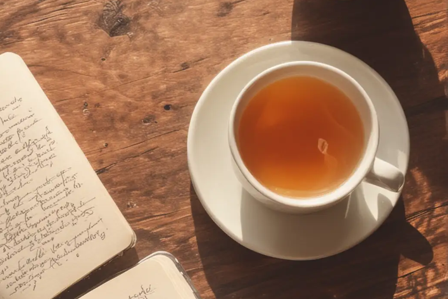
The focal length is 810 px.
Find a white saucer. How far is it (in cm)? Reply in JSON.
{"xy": [263, 217], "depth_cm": 51.0}
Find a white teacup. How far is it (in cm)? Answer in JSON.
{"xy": [364, 163], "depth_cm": 47.2}
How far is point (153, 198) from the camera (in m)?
0.542
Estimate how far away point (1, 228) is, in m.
0.517
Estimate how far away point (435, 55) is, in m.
0.555
